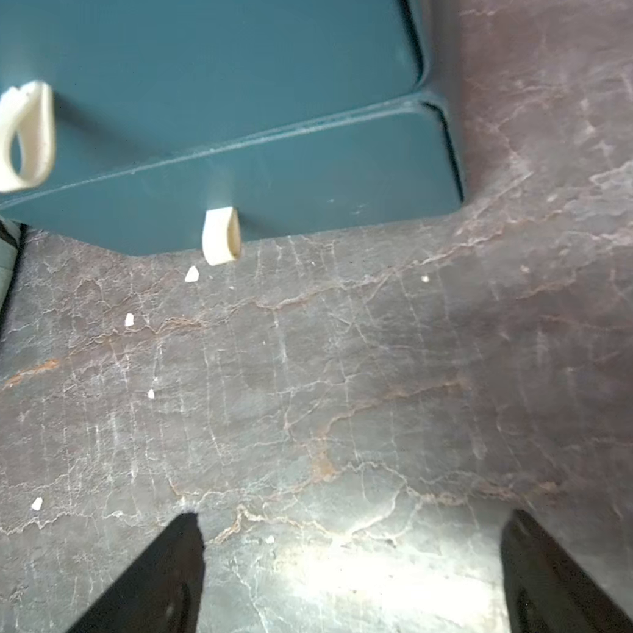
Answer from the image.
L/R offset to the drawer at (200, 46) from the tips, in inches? 1.3 inches left, more or less.
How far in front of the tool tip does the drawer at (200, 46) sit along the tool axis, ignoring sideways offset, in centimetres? About 4.0 centimetres along the axis.
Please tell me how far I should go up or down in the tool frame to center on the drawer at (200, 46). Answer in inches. It's 3.7 inches up.
